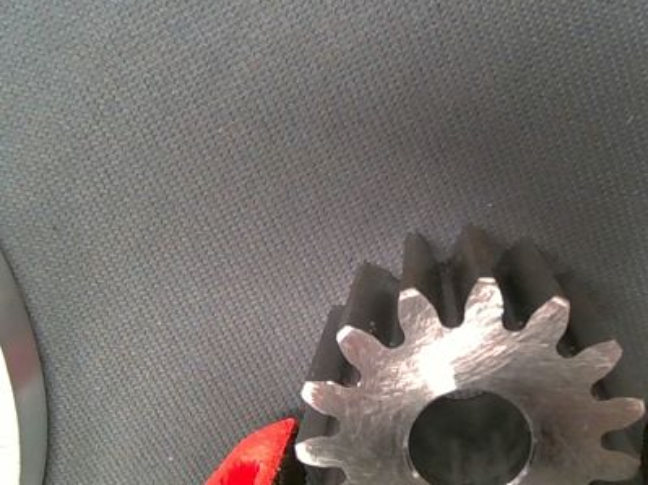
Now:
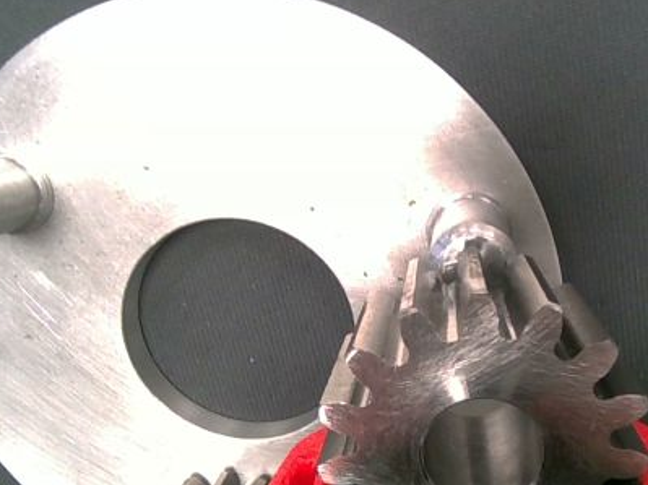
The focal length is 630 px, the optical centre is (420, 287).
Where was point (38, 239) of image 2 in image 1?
out of view
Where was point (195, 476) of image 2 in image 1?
out of view
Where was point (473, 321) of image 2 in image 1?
moved
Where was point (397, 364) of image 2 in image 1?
moved
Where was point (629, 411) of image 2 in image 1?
on the gripper
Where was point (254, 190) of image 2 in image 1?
out of view
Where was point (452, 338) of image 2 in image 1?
moved
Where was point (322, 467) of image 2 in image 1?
on the gripper
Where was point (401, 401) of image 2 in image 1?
moved
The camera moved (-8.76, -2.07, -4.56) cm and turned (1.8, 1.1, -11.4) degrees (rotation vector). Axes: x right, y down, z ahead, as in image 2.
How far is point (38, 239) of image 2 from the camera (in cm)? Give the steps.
Match in image 1: out of view, so can't triangulate
Estimated depth ≈ 12.8 cm
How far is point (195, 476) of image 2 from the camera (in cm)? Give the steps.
Match in image 1: out of view, so can't triangulate
Estimated depth ≈ 14.5 cm
